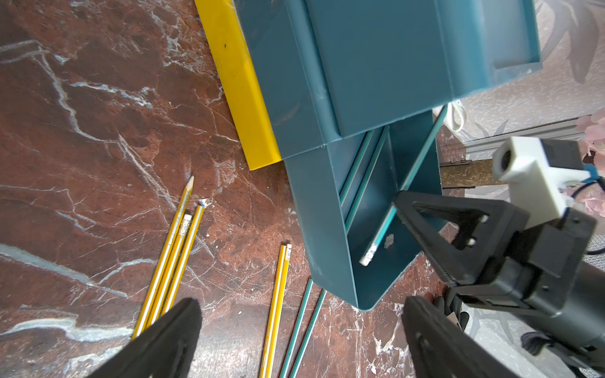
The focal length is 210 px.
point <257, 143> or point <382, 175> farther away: point <382, 175>
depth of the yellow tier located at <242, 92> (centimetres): 21
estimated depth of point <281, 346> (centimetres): 27
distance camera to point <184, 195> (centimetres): 21
